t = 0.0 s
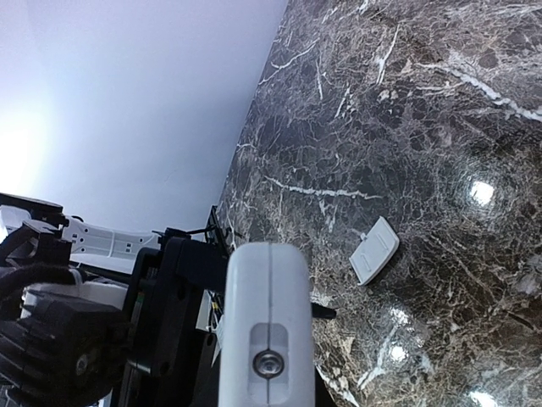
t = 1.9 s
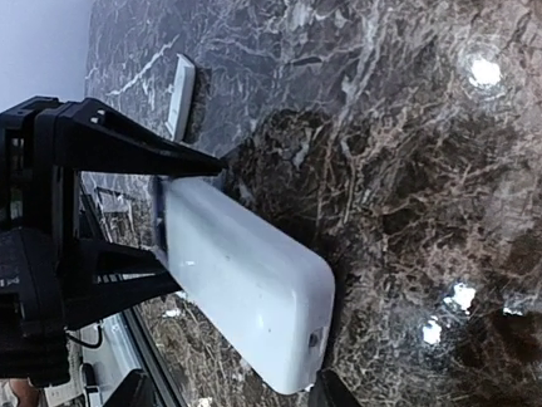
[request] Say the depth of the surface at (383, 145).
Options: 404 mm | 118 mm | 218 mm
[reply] 118 mm
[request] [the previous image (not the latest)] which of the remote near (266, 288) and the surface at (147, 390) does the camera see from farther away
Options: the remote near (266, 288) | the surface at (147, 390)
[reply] the surface at (147, 390)
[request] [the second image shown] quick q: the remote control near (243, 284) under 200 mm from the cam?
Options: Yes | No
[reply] Yes
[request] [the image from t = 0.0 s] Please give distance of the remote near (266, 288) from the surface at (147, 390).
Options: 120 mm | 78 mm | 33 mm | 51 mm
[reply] 120 mm
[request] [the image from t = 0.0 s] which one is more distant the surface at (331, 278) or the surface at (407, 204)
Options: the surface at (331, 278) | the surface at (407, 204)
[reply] the surface at (331, 278)
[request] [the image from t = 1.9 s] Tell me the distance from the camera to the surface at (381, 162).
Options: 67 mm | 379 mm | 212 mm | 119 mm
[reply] 119 mm
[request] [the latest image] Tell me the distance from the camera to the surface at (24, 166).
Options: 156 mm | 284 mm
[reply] 156 mm
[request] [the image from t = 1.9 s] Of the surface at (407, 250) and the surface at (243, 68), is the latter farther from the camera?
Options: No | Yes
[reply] Yes
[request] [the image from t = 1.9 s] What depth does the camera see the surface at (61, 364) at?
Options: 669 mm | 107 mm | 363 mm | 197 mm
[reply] 107 mm
